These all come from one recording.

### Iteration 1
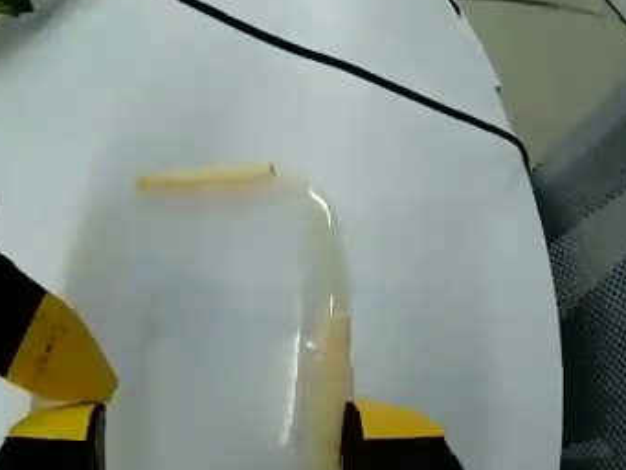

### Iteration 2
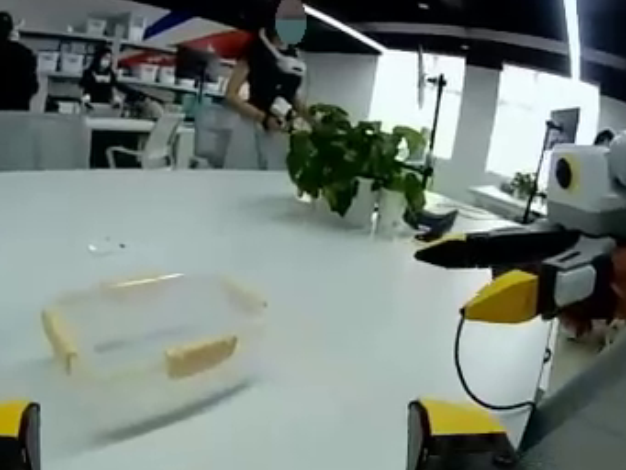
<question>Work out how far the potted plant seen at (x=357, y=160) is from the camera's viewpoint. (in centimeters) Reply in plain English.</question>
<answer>It's 88.7 centimetres away.</answer>
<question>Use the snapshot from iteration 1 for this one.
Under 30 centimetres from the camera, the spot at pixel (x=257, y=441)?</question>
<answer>Yes.</answer>
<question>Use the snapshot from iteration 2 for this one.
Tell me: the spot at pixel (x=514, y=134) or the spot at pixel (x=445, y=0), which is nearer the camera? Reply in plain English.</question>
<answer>The spot at pixel (x=445, y=0) is closer to the camera.</answer>
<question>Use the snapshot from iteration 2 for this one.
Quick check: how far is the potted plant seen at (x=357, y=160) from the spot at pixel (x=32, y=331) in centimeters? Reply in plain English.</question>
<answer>approx 74.4 centimetres</answer>
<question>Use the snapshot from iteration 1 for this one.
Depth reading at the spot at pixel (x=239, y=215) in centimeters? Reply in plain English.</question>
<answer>23.4 centimetres from the camera.</answer>
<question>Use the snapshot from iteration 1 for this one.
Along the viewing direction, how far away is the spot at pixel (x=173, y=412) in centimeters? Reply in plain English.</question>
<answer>Around 18.4 centimetres.</answer>
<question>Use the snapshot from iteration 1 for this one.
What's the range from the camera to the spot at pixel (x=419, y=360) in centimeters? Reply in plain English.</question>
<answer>Close to 18.6 centimetres.</answer>
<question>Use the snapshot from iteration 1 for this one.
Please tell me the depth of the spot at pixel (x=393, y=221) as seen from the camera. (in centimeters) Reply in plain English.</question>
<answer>Somewhere near 22.2 centimetres.</answer>
